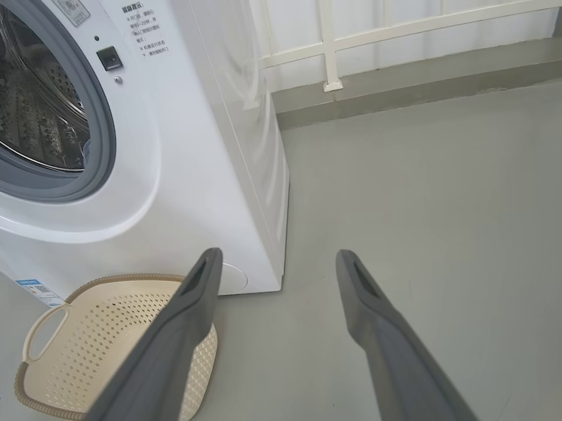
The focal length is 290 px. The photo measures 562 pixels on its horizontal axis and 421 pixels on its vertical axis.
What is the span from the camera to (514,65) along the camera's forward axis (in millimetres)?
896

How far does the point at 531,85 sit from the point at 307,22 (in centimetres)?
75.4

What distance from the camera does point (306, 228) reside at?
2.136 ft

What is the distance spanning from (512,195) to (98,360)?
0.86 metres

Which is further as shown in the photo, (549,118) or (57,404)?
(549,118)

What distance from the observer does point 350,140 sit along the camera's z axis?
921mm

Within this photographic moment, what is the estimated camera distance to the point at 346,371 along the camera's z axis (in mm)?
402

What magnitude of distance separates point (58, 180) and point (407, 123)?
0.93 meters

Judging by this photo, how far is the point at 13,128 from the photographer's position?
1.627ft

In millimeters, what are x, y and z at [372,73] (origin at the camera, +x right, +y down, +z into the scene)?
(349, -521, 1093)

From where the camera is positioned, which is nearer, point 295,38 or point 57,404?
point 57,404

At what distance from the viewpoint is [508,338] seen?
383 mm

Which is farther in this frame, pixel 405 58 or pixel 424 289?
pixel 405 58

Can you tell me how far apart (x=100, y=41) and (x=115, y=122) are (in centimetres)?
9.1

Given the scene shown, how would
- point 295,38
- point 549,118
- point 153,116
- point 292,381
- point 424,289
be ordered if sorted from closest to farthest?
point 153,116 → point 292,381 → point 424,289 → point 549,118 → point 295,38

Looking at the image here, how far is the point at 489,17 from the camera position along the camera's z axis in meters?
0.92

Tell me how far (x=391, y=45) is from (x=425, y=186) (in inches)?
25.96

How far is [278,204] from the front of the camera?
1.941 ft

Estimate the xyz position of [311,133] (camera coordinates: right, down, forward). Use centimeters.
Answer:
(10.8, -27.5, 102.6)

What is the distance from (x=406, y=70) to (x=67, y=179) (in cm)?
111.0

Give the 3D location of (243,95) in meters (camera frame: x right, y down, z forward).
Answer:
(-0.056, -0.173, 0.425)

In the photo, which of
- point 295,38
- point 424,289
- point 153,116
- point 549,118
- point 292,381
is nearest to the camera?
point 153,116

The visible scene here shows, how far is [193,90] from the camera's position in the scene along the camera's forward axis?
29.3cm
